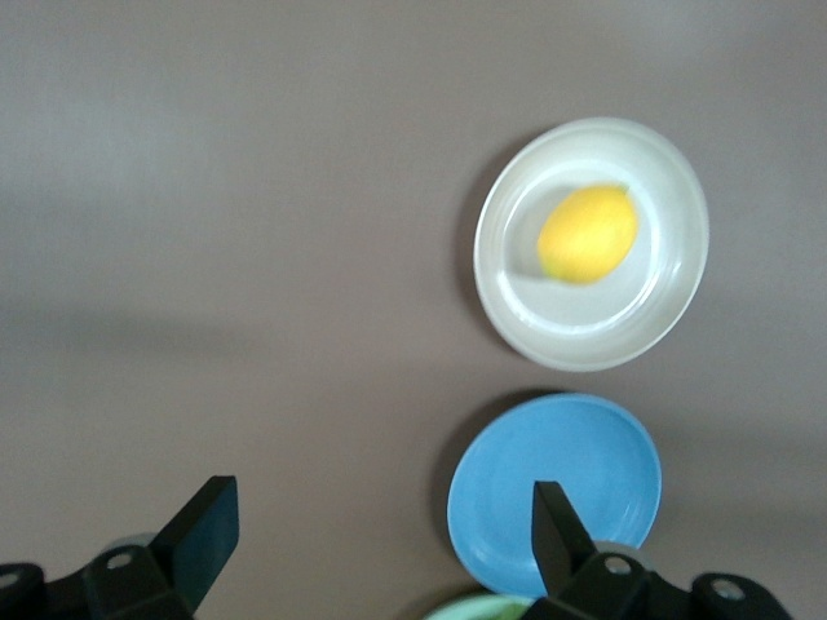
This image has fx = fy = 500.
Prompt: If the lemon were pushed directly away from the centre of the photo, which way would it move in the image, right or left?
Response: Right

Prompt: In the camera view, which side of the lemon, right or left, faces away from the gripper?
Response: Right

